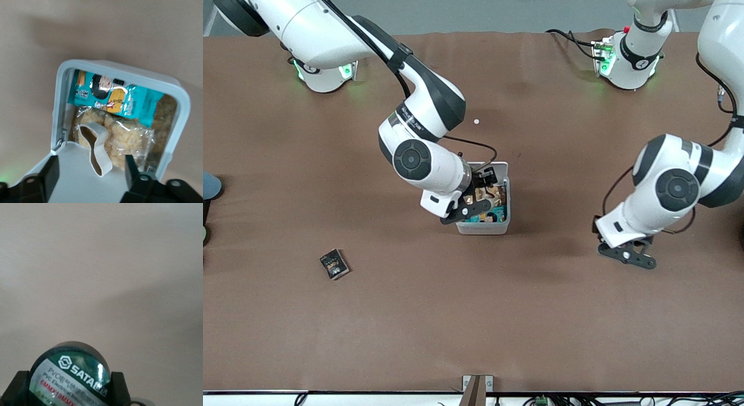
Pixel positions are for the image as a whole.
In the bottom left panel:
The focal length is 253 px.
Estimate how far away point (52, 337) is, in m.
0.299
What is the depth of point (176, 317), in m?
0.291
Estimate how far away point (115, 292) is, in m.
0.286
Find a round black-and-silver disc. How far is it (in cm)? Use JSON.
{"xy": [70, 392], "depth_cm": 13.8}
